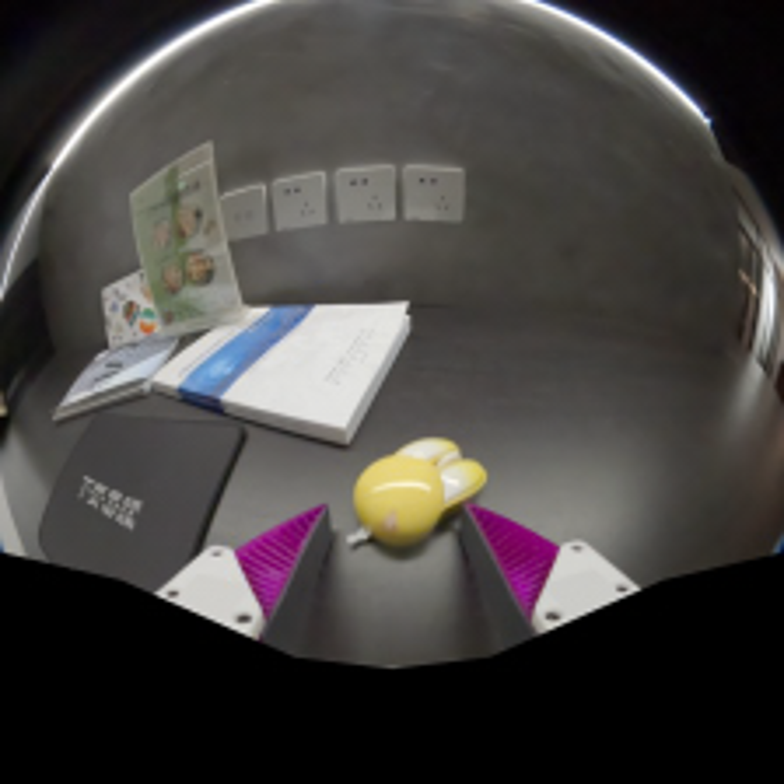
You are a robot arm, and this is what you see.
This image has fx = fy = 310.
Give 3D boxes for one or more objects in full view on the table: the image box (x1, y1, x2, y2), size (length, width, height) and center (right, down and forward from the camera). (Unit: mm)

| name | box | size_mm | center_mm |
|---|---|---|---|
| yellow bunny mouse | [346, 438, 486, 546] | [97, 53, 39] | [15, 67, 191] |

